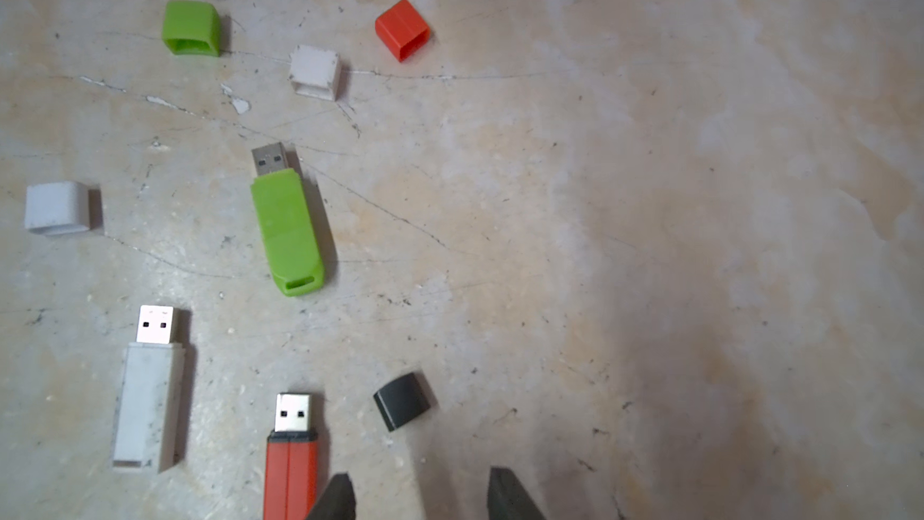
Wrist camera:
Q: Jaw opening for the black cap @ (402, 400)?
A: It measures about 18mm.
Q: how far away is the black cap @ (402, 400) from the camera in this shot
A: Maybe 132mm.
